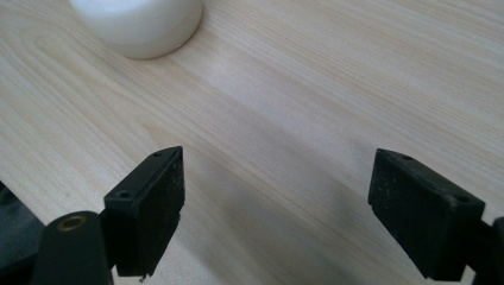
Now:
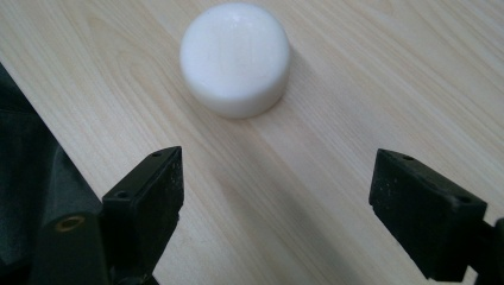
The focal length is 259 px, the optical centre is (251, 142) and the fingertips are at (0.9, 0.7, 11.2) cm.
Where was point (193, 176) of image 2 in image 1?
[115, 129]
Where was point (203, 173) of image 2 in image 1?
[127, 123]
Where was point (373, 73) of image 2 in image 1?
out of view
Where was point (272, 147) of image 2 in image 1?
[201, 77]
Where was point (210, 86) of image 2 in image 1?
[98, 4]
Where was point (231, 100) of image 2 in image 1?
[123, 12]
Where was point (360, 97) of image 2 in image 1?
[289, 6]
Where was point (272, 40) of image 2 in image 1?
out of view
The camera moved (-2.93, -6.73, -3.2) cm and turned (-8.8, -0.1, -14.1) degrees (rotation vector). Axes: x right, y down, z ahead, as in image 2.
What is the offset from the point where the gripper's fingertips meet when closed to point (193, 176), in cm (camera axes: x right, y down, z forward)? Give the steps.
Same point in image 1: (115, 129)
Lens distortion: small
Corrected for the turn = (115, 129) rotated by (8.8, 0.1, 14.1) degrees = (124, 55)
Shift in y = 55 - 176 = -121 px
Pixels from centre = 55 - 142 = -87 px
Depth = (focal length * move down - pixels from centre * move ahead) / shift = (259 * (-6.73) - (-87) * (-3.2)) / (-121) = (-1743.07 - 278.4) / (-121) = -2021.47 / (-121) = 16.7 cm
Right of the camera = (x - centre x) * depth / focal length = (193 - 251) * 16.7 / 259 = -3.7 cm
Down from the camera = (y - centre y) * depth / focal length = (176 - 142) * 16.7 / 259 = 2.2 cm
From the fingertips = (right, down, depth) - fingertips = (-3.7, 2.2, 16.7) - (0.9, 0.7, 11.2) = (-4.6, 1.5, 5.5) cm
Between the fingers? no
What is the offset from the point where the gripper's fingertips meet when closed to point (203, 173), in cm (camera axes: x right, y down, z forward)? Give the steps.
Same point in image 1: (127, 123)
Lens distortion: small
Corrected for the turn = (127, 123) rotated by (8.8, 0.1, 14.1) degrees = (137, 52)
Shift in y = 52 - 173 = -121 px
Pixels from centre = 52 - 142 = -90 px
Depth = (focal length * move down - pixels from centre * move ahead) / shift = (259 * (-6.73) - (-90) * (-3.2)) / (-121) = (-1743.07 - 288) / (-121) = -2031.07 / (-121) = 16.8 cm
Right of the camera = (x - centre x) * depth / focal length = (203 - 251) * 16.8 / 259 = -3.1 cm
Down from the camera = (y - centre y) * depth / focal length = (173 - 142) * 16.8 / 259 = 2.0 cm
From the fingertips = (right, down, depth) - fingertips = (-3.1, 2.0, 16.8) - (0.9, 0.7, 11.2) = (-4.0, 1.3, 5.6) cm
Between the fingers? no
